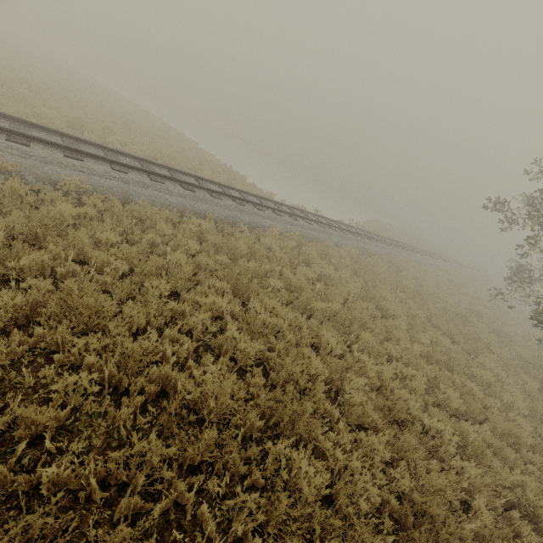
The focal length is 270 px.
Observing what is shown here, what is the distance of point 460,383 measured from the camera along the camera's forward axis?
304 inches

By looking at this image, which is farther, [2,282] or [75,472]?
[2,282]

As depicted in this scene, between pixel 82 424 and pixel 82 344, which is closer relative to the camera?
pixel 82 424

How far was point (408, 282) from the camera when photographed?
45.9ft

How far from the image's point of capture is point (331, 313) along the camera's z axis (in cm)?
718

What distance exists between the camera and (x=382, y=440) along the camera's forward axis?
413cm

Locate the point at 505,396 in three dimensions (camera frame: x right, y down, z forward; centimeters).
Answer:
(643, 344, 747)

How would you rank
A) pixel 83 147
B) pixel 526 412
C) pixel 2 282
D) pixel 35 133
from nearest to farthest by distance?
pixel 2 282 → pixel 526 412 → pixel 35 133 → pixel 83 147

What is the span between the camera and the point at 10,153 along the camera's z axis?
6.91 metres

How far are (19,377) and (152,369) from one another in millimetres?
1438

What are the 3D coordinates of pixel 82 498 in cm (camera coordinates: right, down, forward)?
(-178, 214, 256)

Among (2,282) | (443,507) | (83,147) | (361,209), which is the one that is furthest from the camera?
(361,209)

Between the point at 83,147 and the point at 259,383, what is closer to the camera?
the point at 259,383

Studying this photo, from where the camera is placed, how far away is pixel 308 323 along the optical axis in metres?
6.89

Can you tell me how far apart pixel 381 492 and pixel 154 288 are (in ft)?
16.2

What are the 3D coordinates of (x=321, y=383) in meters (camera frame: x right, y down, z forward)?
(0.85, 1.93, 4.67)

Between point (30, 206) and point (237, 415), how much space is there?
6.76 m

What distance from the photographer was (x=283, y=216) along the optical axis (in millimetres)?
14133

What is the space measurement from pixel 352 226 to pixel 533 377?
554 inches

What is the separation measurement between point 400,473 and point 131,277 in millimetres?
5699
